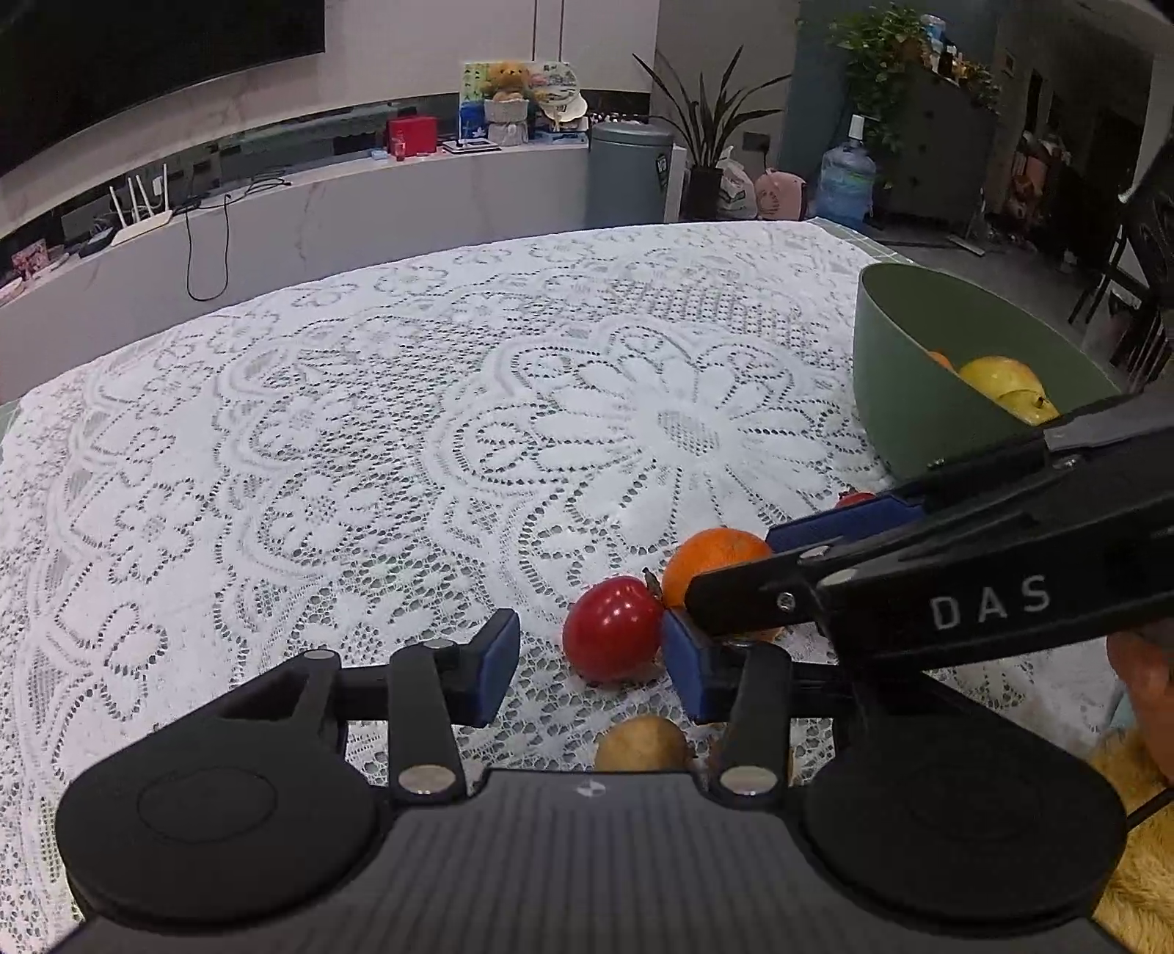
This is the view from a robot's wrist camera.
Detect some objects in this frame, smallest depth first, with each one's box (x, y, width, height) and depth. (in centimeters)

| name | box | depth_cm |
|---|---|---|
| brown round fruit | [594, 715, 97, 57] | 14.0 |
| red tomato | [562, 576, 101, 106] | 16.0 |
| orange fruit | [661, 528, 111, 80] | 17.1 |
| yellow pear | [998, 389, 62, 37] | 20.4 |
| green bowl | [853, 263, 265, 217] | 21.2 |
| white lace tablecloth | [0, 223, 1111, 731] | 24.7 |
| yellow pear | [958, 356, 87, 45] | 25.8 |
| red box | [387, 116, 50, 40] | 135.9 |
| gray trash can | [586, 122, 88, 106] | 140.7 |
| potted plant | [635, 46, 156, 175] | 173.2 |
| blue water jug | [814, 114, 62, 117] | 198.4 |

